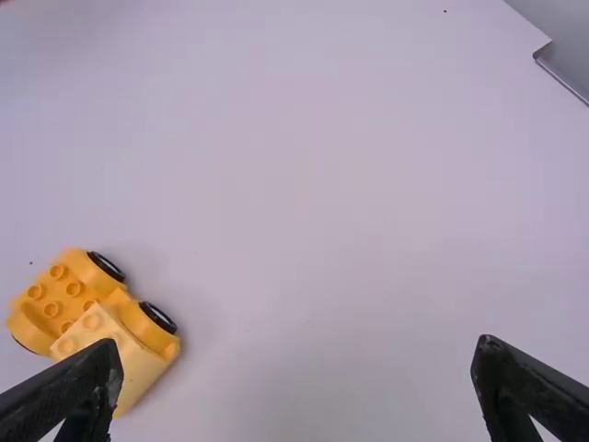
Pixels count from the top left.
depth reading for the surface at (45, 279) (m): 0.214
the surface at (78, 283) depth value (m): 0.209
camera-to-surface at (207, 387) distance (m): 0.214
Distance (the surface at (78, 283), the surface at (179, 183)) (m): 0.092
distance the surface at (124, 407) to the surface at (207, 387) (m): 0.045
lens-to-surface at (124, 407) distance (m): 0.191
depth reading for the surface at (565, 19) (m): 0.313
